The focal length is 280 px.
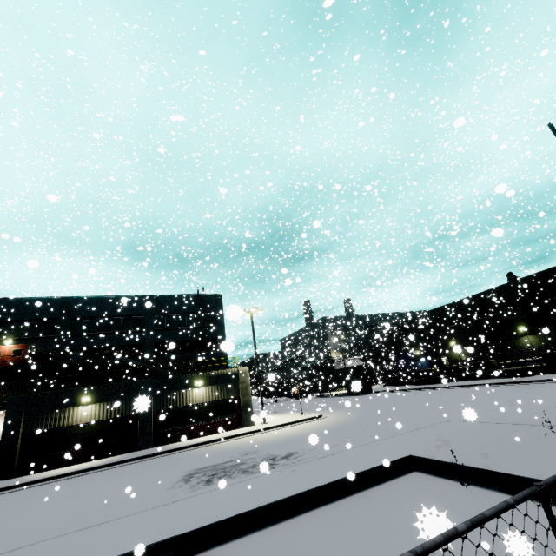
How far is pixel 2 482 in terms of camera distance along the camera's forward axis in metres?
16.6

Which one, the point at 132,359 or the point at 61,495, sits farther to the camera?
the point at 132,359

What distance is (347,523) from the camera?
660 cm

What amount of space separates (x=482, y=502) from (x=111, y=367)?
103 ft

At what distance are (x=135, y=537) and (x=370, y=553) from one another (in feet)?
17.6

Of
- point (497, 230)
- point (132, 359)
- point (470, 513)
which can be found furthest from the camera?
point (132, 359)

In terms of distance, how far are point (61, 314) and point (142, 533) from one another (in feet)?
95.5

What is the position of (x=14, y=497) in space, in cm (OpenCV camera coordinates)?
(-1297, 1079, 1368)

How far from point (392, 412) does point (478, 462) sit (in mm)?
13846

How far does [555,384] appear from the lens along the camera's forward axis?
2059 centimetres

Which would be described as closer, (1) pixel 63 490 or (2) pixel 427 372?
(1) pixel 63 490

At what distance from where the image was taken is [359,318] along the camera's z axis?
63281mm

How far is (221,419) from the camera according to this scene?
23438mm

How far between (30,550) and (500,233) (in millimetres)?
12919

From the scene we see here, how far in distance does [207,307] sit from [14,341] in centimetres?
1842

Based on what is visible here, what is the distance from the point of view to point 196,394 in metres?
23.4

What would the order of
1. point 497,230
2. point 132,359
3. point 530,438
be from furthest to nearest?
1. point 132,359
2. point 530,438
3. point 497,230

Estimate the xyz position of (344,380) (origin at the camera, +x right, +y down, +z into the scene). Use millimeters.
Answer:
(10048, 15433, 42031)

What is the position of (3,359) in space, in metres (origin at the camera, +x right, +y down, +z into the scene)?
(-25.37, 7.52, 25.73)

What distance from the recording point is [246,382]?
985 inches

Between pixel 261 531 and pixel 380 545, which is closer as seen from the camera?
pixel 380 545

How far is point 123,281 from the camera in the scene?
963cm

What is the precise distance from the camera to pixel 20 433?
1844 centimetres
